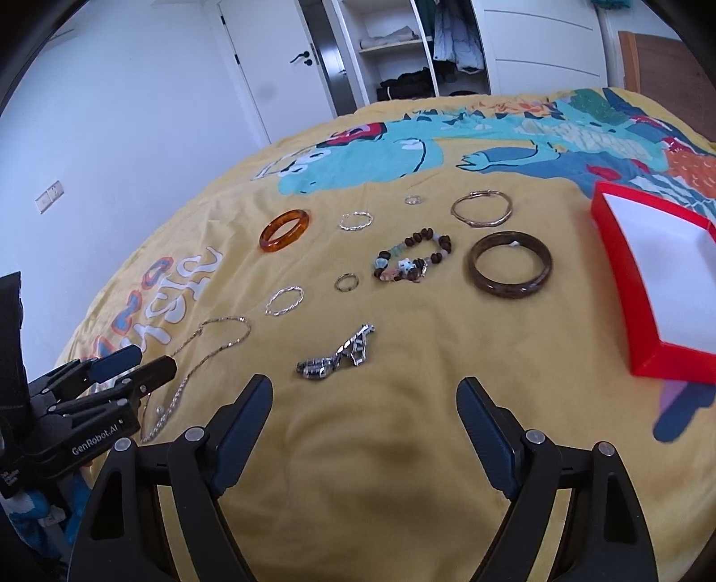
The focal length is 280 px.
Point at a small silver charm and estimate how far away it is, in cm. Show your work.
Position in the image: (319, 368)
Opposite edges: (305, 378), (366, 342)
Apparent size = sqrt((366 - 305)^2 + (378 - 342)^2) = 71 px
Real size ≈ 4.9 cm
Distance from the camera = focal length * real size / apparent size = 280 * 4.9 / 71 = 19.3 cm
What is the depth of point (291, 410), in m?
0.166
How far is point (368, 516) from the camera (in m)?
0.111
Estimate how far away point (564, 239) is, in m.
0.201
